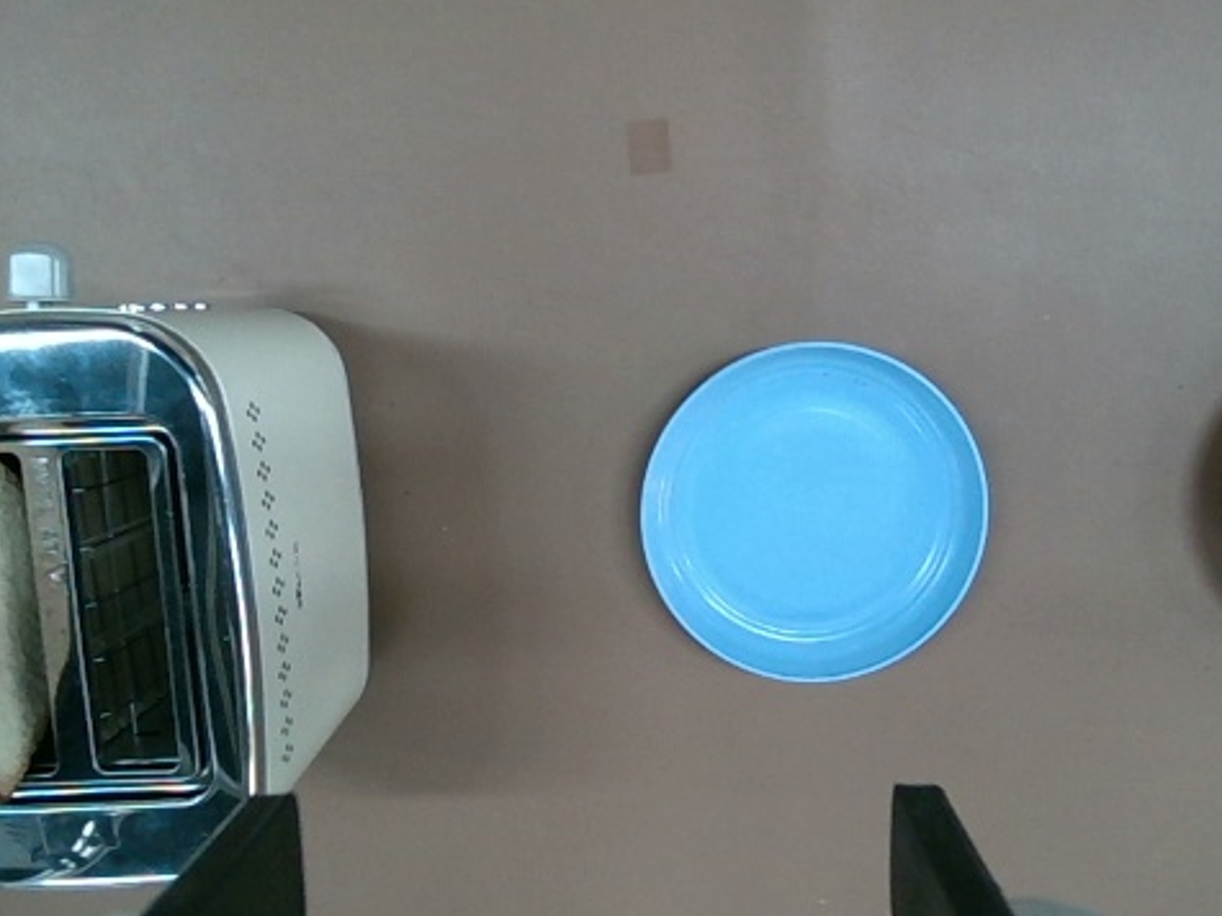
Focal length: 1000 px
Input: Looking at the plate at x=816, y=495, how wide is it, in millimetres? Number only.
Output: 199
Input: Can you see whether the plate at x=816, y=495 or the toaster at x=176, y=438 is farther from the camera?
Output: plate
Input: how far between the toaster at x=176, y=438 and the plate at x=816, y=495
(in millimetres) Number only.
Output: 341
